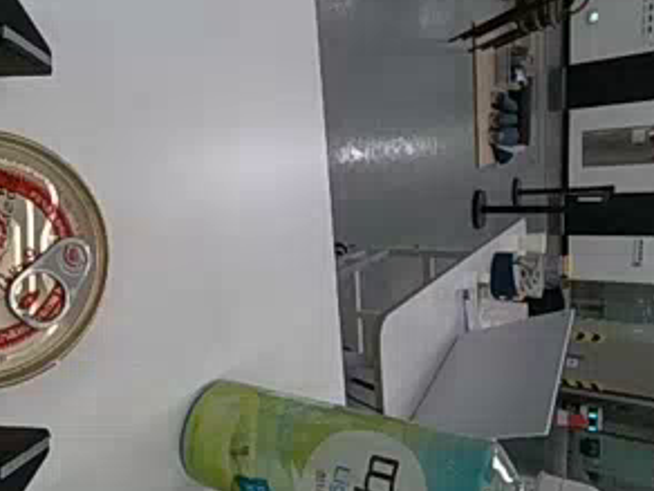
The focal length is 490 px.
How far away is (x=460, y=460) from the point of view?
185 mm

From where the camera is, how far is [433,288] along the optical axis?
36.60 inches

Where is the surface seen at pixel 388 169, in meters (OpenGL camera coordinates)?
(0.323, 0.408, -2.647)

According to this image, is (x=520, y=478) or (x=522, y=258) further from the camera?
(x=522, y=258)

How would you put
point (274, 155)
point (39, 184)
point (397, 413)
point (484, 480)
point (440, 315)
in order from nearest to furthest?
point (39, 184), point (484, 480), point (274, 155), point (397, 413), point (440, 315)

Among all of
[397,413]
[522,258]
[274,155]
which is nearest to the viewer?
[274,155]

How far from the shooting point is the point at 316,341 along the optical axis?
1.178ft

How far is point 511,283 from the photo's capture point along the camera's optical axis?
1.306 metres

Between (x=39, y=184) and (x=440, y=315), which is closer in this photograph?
(x=39, y=184)

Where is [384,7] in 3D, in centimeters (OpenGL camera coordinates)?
(29.4, 125.3, -259.5)

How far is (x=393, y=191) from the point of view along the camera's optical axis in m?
2.706

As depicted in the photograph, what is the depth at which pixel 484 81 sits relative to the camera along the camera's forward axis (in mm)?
4070

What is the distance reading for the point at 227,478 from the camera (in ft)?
0.731

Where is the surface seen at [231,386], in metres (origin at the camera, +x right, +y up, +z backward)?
(-0.051, -0.075, -0.252)

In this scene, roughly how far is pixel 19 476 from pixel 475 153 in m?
4.204

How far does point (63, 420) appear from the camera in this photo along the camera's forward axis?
0.187m

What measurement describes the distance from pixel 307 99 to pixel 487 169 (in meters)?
4.241

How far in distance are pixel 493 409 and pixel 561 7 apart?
2.894 m

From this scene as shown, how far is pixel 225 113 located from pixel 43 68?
5.18 inches

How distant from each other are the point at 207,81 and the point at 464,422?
68.4cm

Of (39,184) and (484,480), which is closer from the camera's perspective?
(39,184)

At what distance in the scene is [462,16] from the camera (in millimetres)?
3658

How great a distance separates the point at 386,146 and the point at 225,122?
243.2cm
